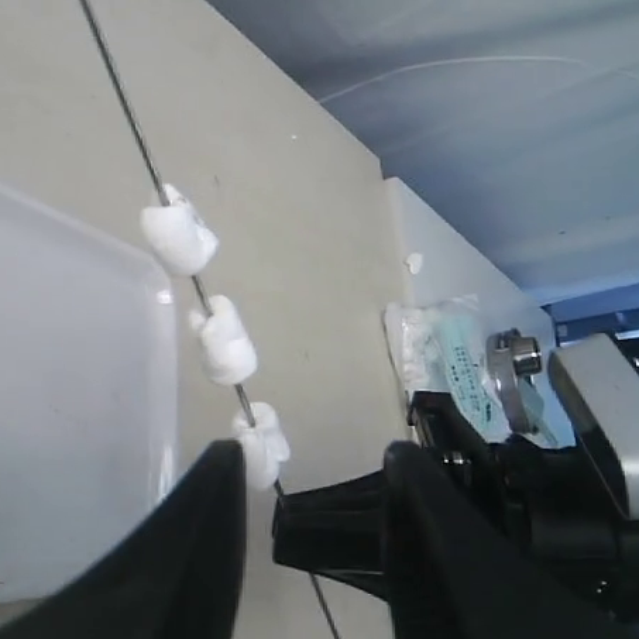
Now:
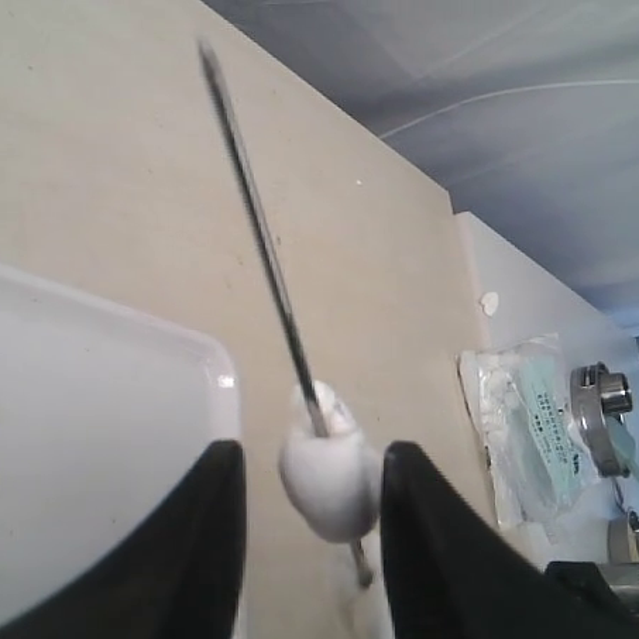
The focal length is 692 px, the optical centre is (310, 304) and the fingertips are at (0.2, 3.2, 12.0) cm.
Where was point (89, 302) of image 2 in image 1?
[35, 207]
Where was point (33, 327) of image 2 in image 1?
out of view
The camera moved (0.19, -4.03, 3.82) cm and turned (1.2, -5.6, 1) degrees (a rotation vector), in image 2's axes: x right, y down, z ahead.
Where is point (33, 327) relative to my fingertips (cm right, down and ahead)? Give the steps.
Same point in image 1: out of view, so can't triangulate
Depth ≈ 32.7 cm
Right of the camera = (x - centre x) * depth / focal length = (33 - 310) * 32.7 / 692 = -13.1 cm
Down from the camera = (y - centre y) * depth / focal length = (327 - 304) * 32.7 / 692 = 1.1 cm
From the fingertips = (right, down, depth) - fingertips = (-13.1, 1.1, 32.7) - (0.2, 3.2, 12.0) = (-13.3, -2.1, 20.7) cm
If I closed now, would that point be between the fingertips? no
